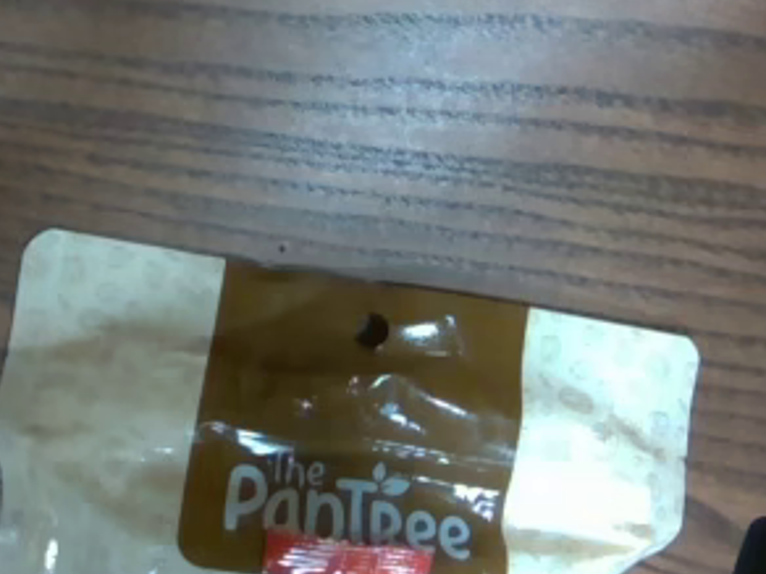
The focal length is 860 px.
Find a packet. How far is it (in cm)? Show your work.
Location: (242, 397)
Edge pixels: (5, 475), (619, 572)
Span in pixels = √((619 - 5)² + (572 - 475)²) = 622 px
Real span ≈ 13.8 cm
Depth = focal length · real span / span in pixels = 860 · 13.8 / 622 = 19.1 cm
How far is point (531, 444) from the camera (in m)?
0.185
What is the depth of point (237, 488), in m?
0.177
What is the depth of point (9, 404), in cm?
18.3
